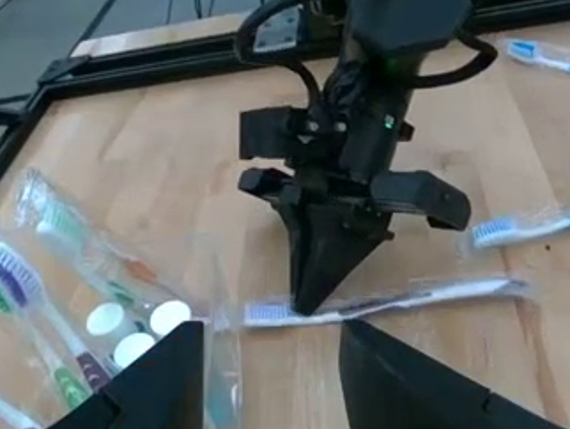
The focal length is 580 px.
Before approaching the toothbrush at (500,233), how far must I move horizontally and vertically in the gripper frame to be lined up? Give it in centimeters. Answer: right by 19.2 centimeters and down by 7.9 centimeters
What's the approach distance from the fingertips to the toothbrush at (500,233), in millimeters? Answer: 289 millimeters
